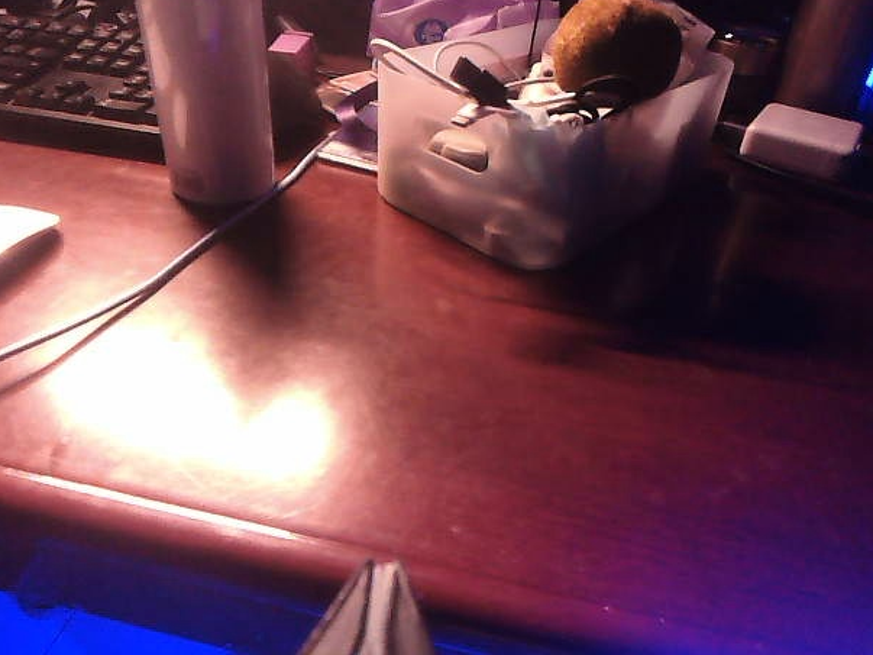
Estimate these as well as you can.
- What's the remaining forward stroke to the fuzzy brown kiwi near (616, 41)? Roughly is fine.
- 30 centimetres
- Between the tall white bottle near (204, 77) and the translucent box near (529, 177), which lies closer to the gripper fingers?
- The translucent box
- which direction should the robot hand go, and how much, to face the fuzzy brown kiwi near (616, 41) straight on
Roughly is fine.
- Right: 9 centimetres; up: 3 centimetres
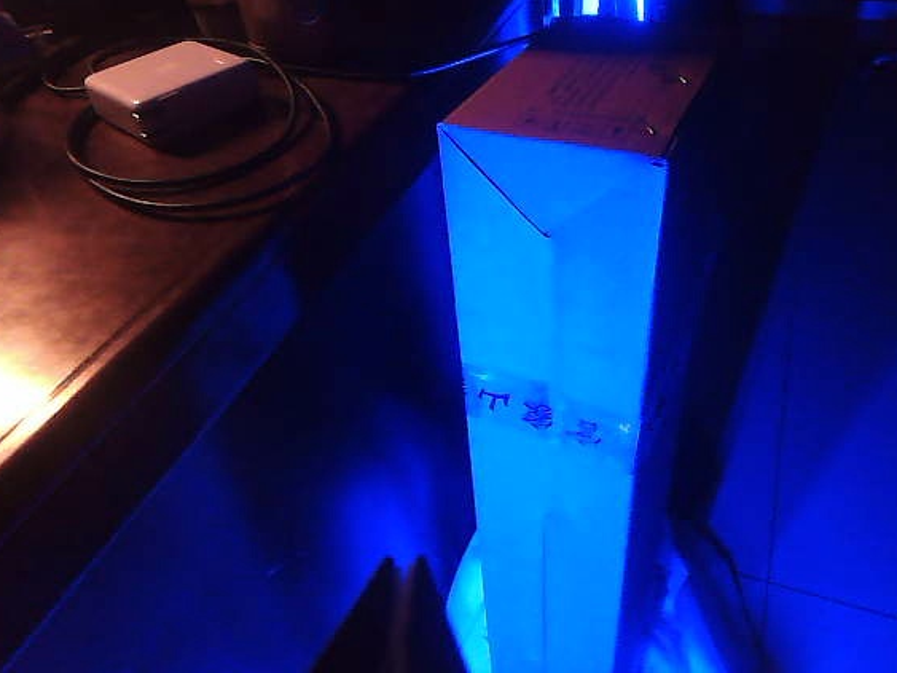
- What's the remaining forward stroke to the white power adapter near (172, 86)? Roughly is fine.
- 36 centimetres
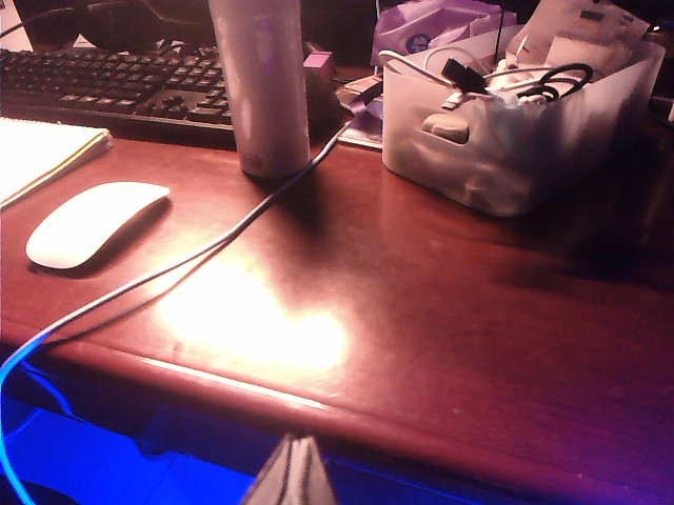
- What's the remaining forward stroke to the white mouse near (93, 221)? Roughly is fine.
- 26 centimetres
